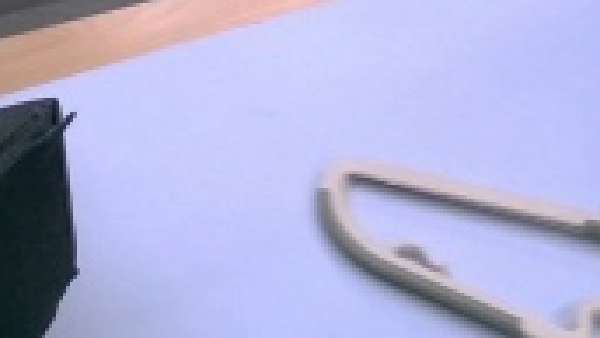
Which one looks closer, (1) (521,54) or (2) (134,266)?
(2) (134,266)

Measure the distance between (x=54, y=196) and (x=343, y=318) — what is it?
0.264 m

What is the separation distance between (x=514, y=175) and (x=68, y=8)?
4.756ft

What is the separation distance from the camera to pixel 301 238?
1.245 feet

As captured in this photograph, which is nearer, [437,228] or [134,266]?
[134,266]

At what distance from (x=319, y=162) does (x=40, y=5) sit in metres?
1.431

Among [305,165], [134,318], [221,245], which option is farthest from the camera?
[305,165]

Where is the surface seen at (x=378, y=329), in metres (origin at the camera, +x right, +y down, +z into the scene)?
(0.035, 0.070, 0.341)

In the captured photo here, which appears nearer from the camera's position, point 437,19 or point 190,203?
point 190,203

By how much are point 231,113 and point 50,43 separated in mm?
164

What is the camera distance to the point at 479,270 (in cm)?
37.0

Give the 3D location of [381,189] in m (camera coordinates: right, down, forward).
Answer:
(0.044, 0.011, 0.409)

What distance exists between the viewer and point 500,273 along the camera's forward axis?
1.213ft

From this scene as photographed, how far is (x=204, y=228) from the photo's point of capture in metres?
0.381

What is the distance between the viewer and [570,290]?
1.193 feet

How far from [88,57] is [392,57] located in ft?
0.680

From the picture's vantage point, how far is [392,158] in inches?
16.88

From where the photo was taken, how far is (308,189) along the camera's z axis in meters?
0.405

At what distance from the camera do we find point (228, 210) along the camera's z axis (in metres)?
0.390

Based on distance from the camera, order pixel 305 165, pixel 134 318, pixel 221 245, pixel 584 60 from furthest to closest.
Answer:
pixel 584 60 → pixel 305 165 → pixel 221 245 → pixel 134 318

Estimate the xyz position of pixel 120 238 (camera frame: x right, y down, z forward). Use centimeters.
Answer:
(-8.7, 3.3, 37.3)

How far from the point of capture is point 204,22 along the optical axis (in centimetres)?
56.1

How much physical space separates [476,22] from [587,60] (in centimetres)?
8.3
